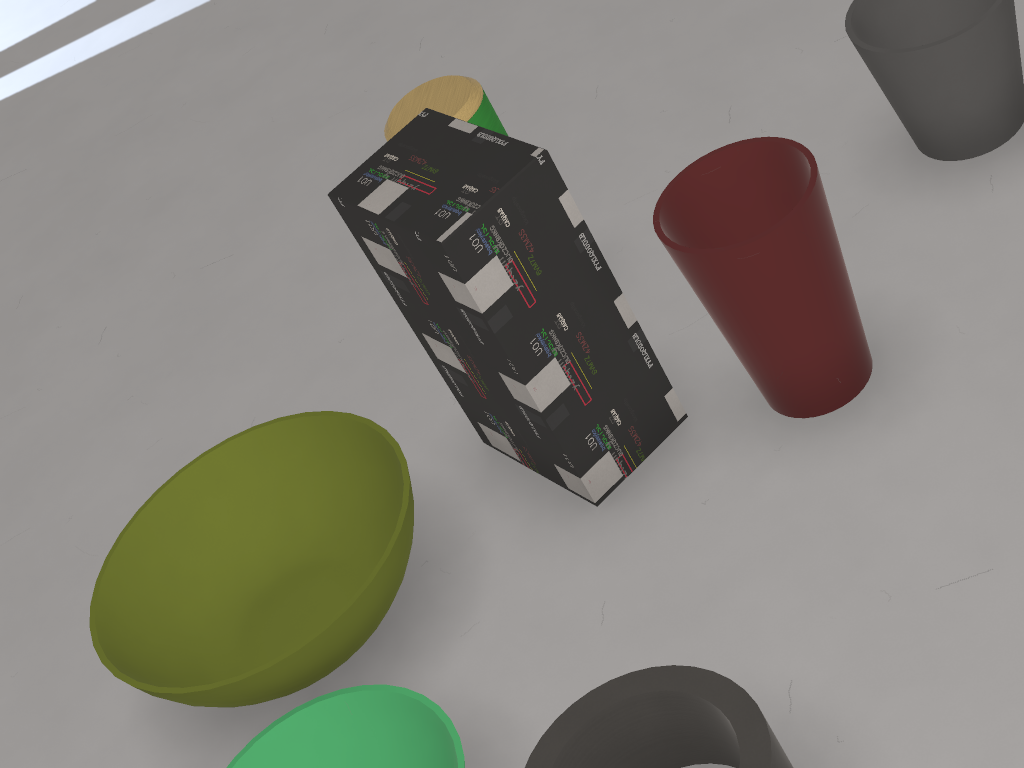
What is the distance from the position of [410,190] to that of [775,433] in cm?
19.8

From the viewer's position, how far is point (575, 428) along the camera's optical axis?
85.6cm

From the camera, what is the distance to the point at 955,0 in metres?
0.951

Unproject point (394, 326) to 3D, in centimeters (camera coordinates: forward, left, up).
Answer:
(105.2, 6.4, 3.1)

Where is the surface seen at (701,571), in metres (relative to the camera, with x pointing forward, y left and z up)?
(0.823, -0.081, -0.080)

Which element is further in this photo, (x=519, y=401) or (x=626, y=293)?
(x=626, y=293)

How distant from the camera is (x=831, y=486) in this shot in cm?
82.6

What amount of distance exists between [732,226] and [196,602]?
0.315 meters

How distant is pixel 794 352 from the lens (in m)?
0.830

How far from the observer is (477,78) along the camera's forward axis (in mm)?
1206

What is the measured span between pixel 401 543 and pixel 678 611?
4.92 inches

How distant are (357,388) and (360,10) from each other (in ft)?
1.360

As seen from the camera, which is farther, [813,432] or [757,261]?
[813,432]

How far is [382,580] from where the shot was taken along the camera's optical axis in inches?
32.68

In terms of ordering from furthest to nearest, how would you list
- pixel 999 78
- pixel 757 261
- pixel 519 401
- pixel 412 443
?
pixel 412 443
pixel 999 78
pixel 519 401
pixel 757 261

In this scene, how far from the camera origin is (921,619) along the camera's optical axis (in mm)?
754

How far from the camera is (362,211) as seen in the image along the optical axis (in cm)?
82.7
